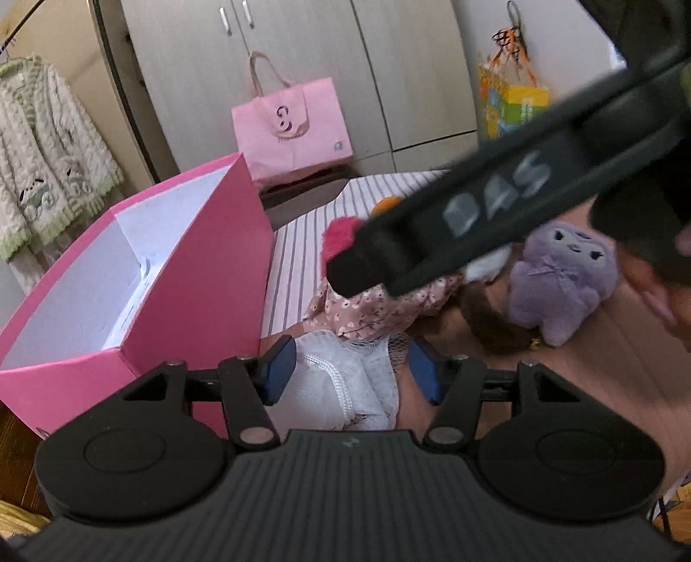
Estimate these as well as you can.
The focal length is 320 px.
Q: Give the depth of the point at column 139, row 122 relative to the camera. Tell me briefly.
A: Roughly 0.935 metres.
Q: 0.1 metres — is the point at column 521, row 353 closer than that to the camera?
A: No
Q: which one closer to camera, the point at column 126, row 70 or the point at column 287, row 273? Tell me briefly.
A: It's the point at column 287, row 273.
